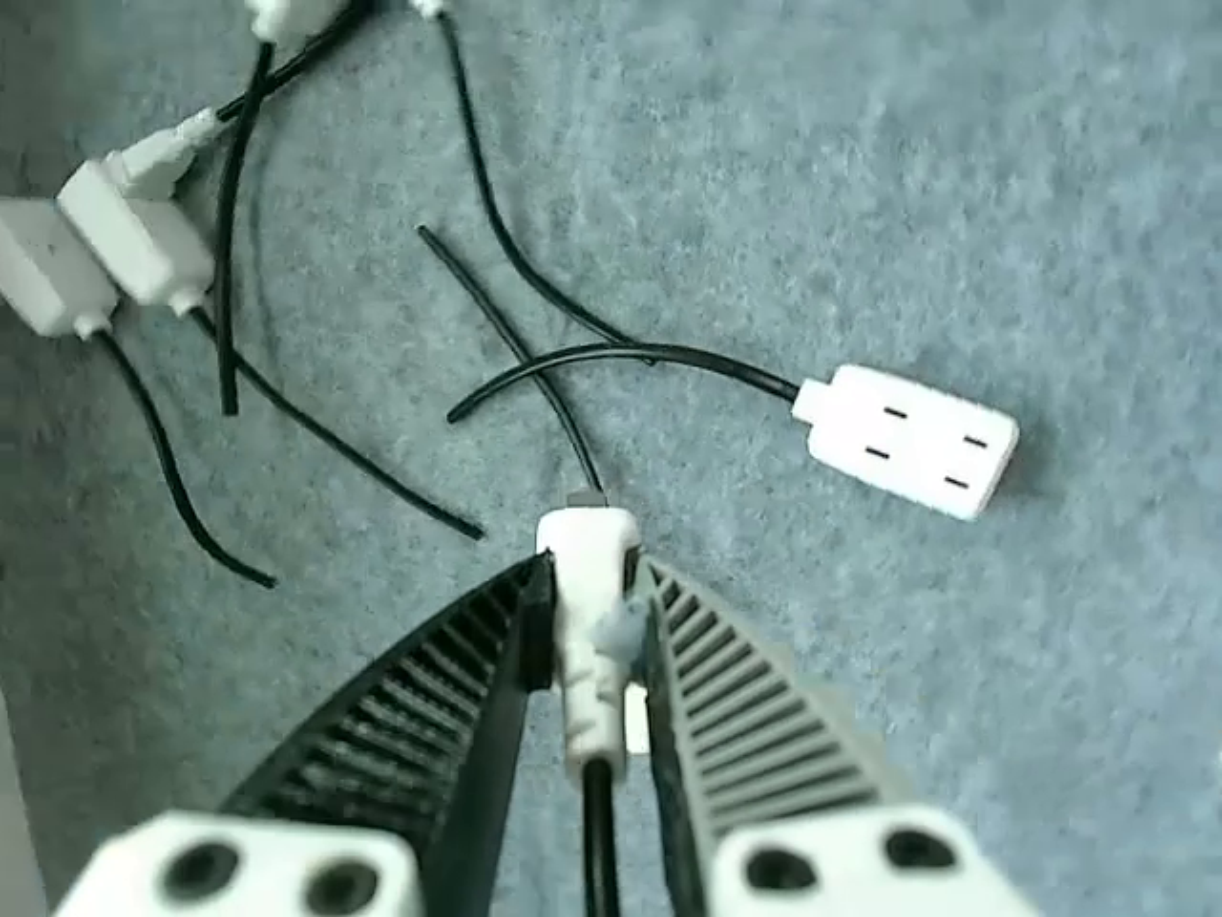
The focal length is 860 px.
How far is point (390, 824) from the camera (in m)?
0.080
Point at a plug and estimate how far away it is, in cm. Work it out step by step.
Position in the image: (913, 440)
Endpoints: (797, 399), (1000, 472)
Span in the image = sqrt((1000 - 797)^2 + (472 - 399)^2) = 216 px
Real span ≈ 5.5 cm
Depth = focal length * real span / span in the image = 860 * 5.5 / 216 = 21.9 cm
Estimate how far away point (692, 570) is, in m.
0.282
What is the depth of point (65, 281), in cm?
31.6
